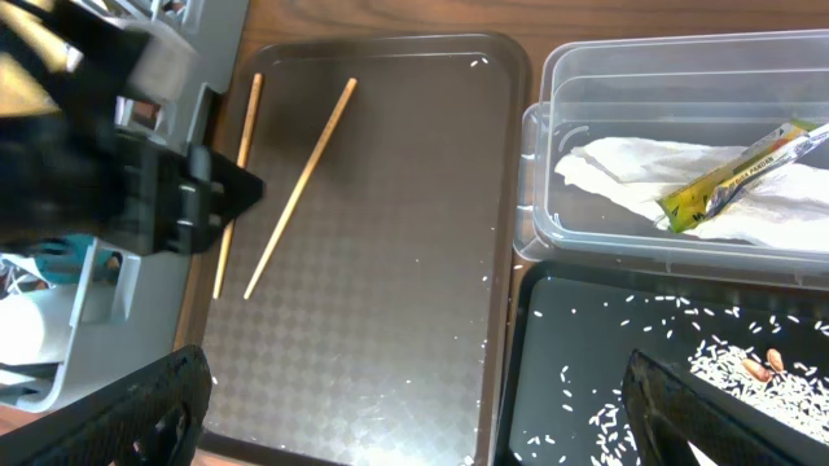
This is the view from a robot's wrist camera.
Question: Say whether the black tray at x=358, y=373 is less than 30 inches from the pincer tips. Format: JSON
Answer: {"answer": true}

